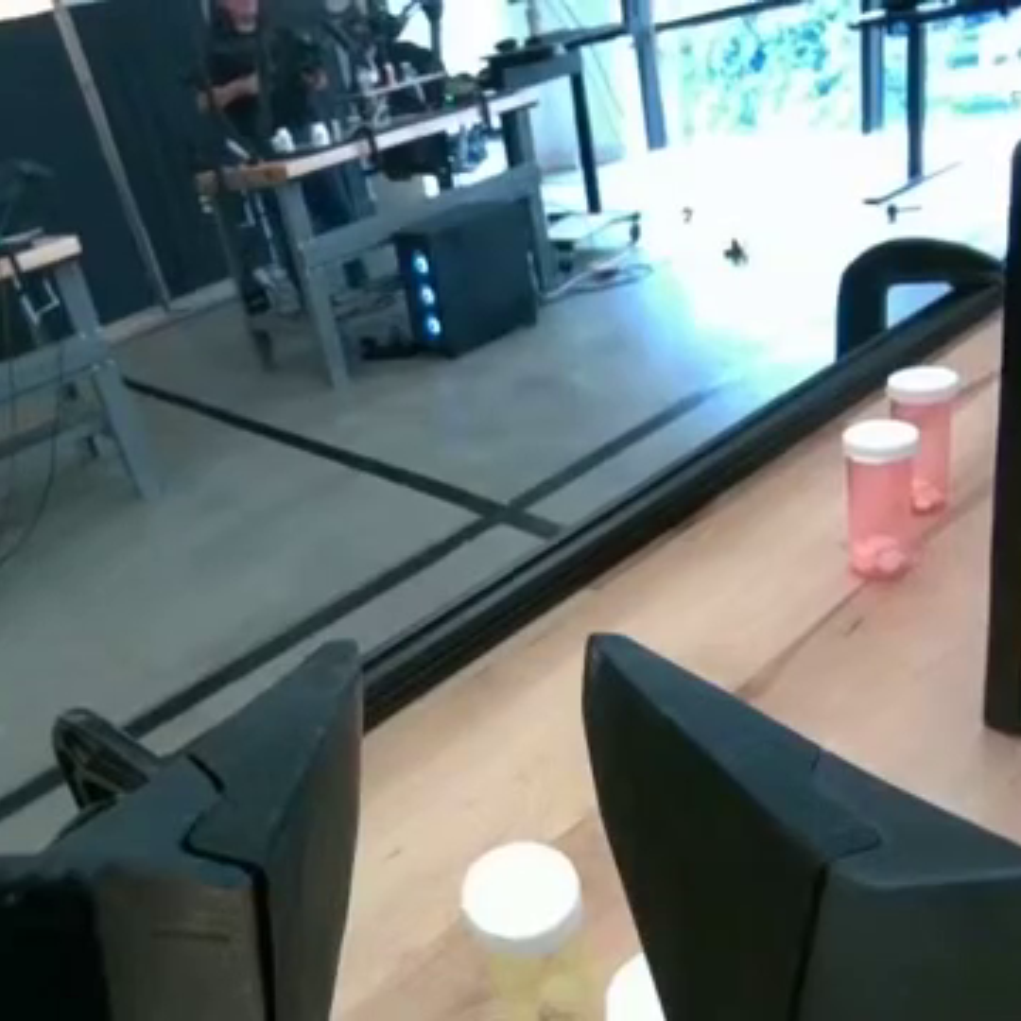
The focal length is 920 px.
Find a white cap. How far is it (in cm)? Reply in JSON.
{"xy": [877, 441], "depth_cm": 35.0}
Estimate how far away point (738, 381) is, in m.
2.332
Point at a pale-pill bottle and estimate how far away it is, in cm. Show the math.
Position in the image: (520, 894)
Opposite edges: (479, 942), (580, 927)
Size in the image = √((580 − 479)² + (942 − 927)²) = 102 px
Physical size ≈ 2.2 cm
Distance from the camera = focal length × physical size / size in the image = 920 × 2.2 / 102 = 19.8 cm
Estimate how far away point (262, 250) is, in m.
3.281
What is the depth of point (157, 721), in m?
1.644
